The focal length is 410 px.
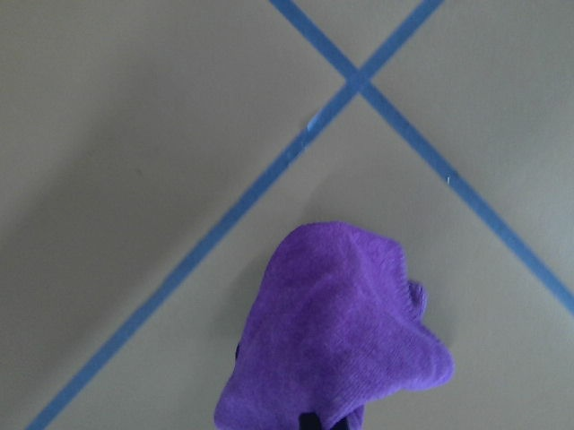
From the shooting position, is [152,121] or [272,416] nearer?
[272,416]

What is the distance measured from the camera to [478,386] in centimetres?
29.9

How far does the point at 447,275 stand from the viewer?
287 millimetres

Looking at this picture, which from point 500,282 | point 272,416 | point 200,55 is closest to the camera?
point 272,416

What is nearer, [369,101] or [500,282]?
[369,101]

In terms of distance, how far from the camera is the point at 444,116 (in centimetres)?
27.3

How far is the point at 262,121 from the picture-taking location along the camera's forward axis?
0.268 metres

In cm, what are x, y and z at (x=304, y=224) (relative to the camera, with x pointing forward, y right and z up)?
(27.7, 1.1, -0.7)

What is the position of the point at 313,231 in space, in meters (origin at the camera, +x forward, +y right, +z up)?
(0.254, 0.016, -0.011)

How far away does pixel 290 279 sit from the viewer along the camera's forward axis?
233mm

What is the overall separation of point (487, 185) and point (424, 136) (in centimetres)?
5.5

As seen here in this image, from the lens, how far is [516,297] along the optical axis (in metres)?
0.292

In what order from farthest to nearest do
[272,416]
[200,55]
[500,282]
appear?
[500,282], [200,55], [272,416]

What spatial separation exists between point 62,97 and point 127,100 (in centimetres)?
4.1

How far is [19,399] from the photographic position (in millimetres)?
285

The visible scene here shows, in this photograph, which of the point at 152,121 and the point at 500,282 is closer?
the point at 152,121

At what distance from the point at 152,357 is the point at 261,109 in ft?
0.602

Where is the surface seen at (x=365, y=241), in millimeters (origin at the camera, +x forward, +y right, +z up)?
(258, 48, -17)

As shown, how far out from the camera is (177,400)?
0.950 ft

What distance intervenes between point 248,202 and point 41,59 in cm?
15.6

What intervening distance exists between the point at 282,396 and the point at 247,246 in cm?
11.7

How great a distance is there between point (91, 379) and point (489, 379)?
0.281 meters

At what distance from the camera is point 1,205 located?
0.877 feet
